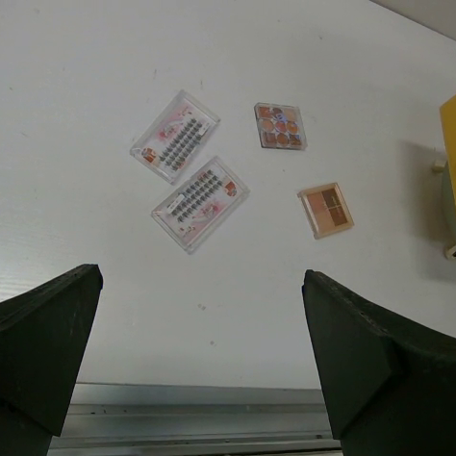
Query: Would a rule saying the gripper must be to the right of the square peach palette at (328, 215), in the camera's view, be satisfied?
Result: no
Query: To line up the gripper with the square peach palette at (328, 215), which way, left or right, should the gripper be moved in the camera's view?
Result: right
